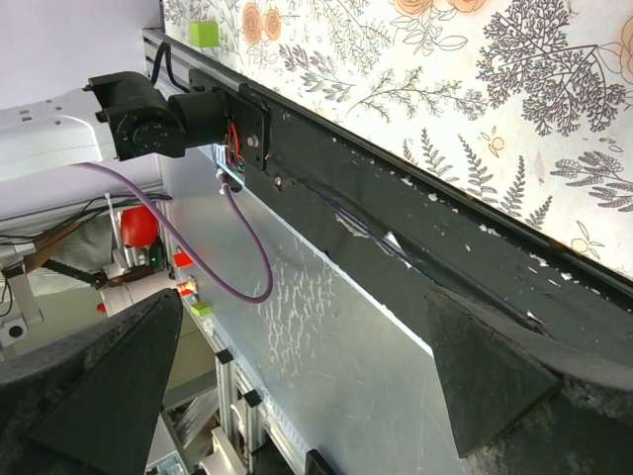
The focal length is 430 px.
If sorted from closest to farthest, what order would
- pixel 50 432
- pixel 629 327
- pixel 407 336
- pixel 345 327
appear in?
pixel 50 432
pixel 629 327
pixel 407 336
pixel 345 327

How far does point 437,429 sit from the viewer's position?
0.37m

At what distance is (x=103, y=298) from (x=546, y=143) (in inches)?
36.41

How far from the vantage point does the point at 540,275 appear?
258 millimetres

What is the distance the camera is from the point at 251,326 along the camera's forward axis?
668 mm

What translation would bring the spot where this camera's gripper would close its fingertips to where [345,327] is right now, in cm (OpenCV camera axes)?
(3.5, 7.4, 29.8)

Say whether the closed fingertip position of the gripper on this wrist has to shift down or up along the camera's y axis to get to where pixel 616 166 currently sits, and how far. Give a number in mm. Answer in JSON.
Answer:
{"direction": "up", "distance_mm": 54}

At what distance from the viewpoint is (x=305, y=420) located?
60.1cm

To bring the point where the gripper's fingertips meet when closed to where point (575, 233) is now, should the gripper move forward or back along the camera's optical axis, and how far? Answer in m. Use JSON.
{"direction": "forward", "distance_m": 0.087}

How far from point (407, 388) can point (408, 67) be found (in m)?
0.27

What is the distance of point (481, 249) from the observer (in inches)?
11.31

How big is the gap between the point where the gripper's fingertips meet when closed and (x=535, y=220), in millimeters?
170

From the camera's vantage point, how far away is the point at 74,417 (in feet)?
0.26

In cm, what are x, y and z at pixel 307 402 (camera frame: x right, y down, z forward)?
(-1.3, 22.5, 57.9)

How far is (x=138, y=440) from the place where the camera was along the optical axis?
0.11 metres

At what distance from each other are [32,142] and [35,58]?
0.34 m

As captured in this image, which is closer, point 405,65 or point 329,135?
point 405,65

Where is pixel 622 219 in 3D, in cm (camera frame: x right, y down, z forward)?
(15.2, -0.9, 21.5)

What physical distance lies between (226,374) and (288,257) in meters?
0.41

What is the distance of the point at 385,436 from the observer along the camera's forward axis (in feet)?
1.46

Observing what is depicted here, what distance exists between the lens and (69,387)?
7.8cm

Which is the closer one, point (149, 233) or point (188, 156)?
point (188, 156)

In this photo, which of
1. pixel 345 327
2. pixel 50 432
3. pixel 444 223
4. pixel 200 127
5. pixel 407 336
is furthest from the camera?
pixel 200 127

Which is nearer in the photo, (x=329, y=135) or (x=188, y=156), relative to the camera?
(x=329, y=135)

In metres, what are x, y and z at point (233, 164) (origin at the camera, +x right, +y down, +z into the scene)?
(-0.107, -0.094, 0.553)

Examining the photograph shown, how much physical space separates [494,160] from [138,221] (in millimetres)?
854

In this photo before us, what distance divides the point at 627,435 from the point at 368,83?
1.008 feet
